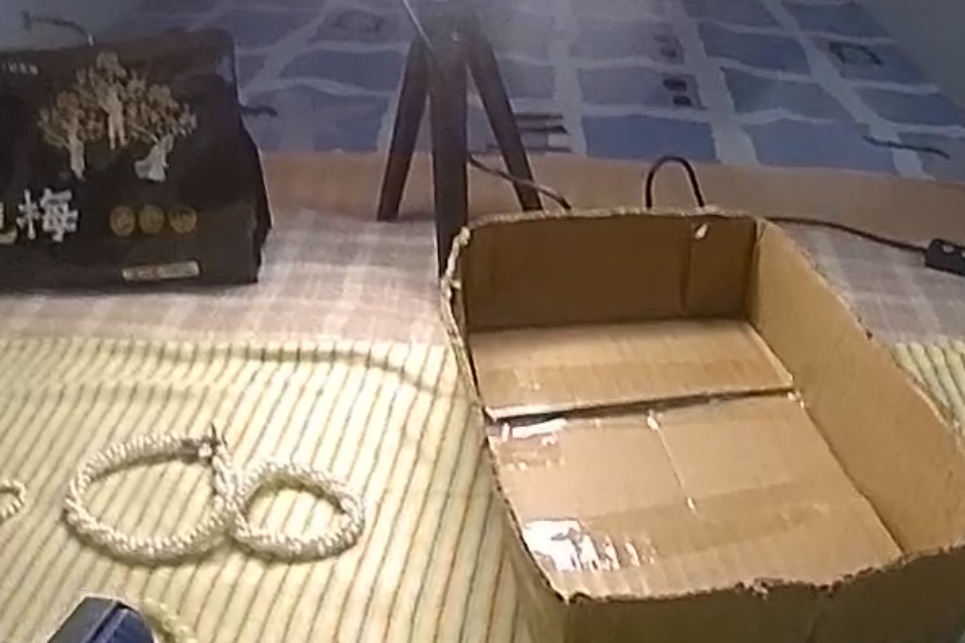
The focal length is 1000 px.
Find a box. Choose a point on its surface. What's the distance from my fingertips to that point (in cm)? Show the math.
Where the fingertips would meet: pixel (572, 591), depth ~ 12.9 cm
Box: pixel (731, 495), depth ~ 42.1 cm
Ahead = object depth - fingertip depth = 42.1 - 12.9 = 29.2 cm
Right of the fingertips ~ 7.0 cm
Down from the fingertips ~ 4.1 cm
Straight-line distance = sqrt(ahead**2 + right**2 + down**2) = sqrt(29.2**2 + 7.0**2 + 4.1**2) = 30.3 cm
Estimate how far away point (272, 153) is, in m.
0.74
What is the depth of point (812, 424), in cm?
46.6
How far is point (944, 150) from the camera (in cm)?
86.5
